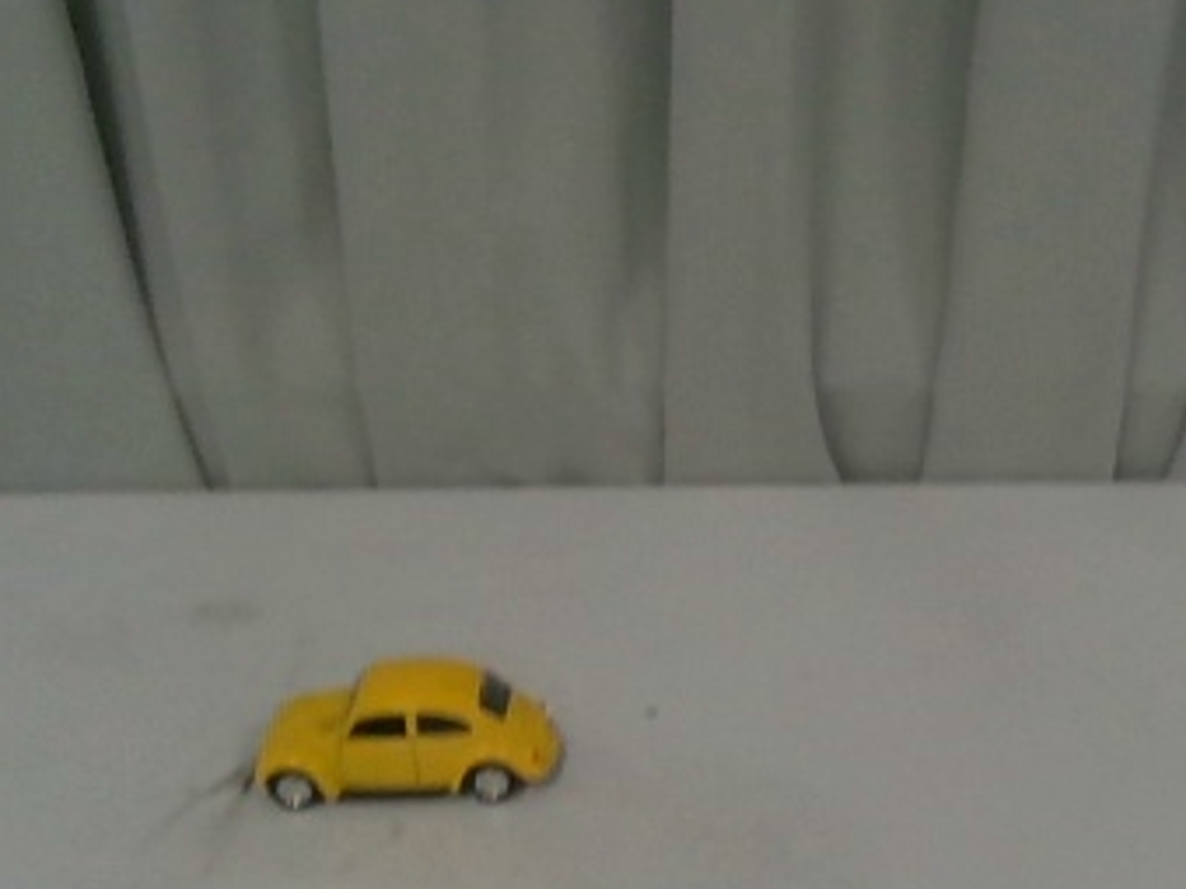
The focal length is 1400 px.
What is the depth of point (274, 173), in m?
0.606
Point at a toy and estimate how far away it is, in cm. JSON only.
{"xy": [425, 722], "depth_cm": 49.3}
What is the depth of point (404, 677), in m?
0.506
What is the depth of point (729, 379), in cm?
64.9
